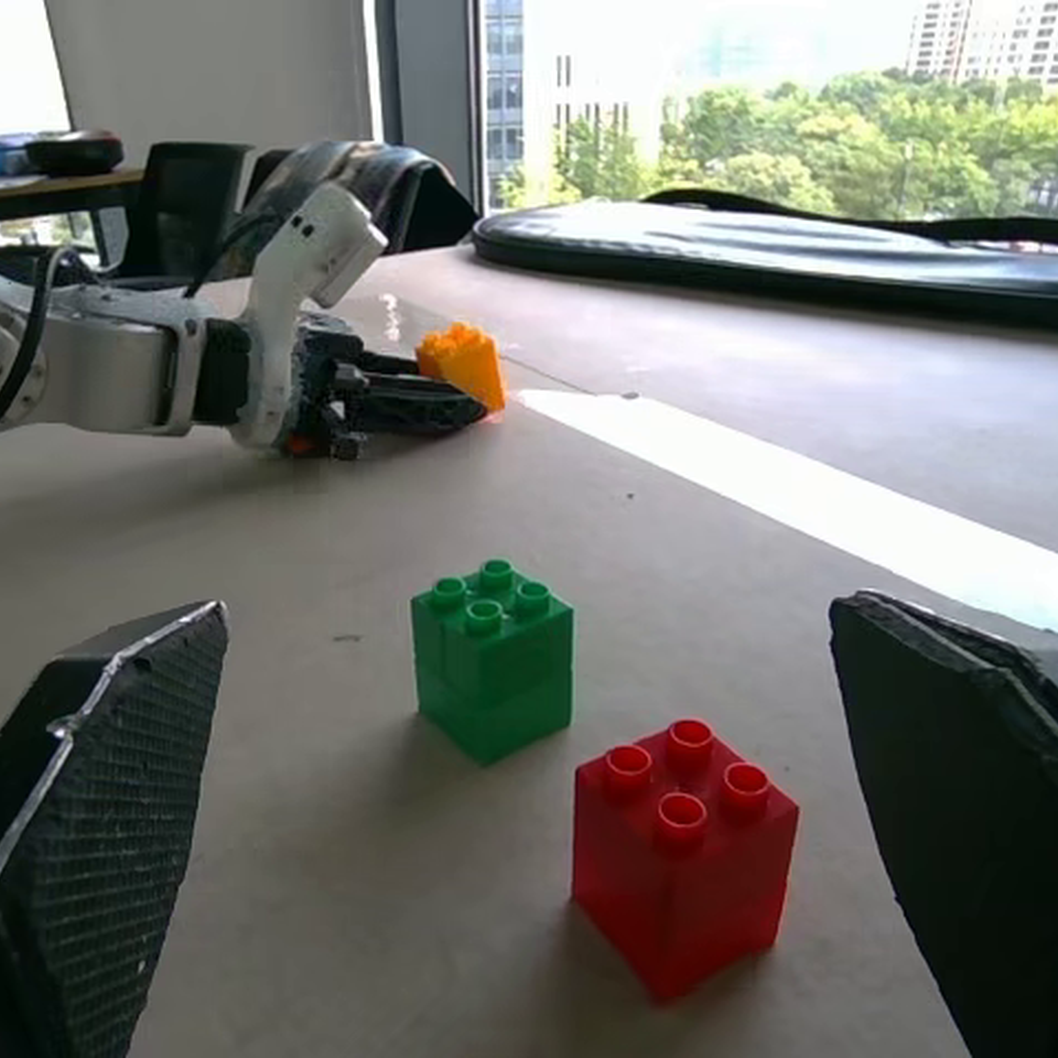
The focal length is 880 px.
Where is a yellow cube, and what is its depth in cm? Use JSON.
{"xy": [463, 364], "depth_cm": 43.0}
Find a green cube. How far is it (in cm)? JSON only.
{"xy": [492, 657], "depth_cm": 22.0}
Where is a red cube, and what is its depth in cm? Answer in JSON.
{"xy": [684, 851], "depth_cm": 15.8}
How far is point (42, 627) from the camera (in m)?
0.295
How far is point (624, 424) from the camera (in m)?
0.432
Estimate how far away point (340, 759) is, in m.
0.233
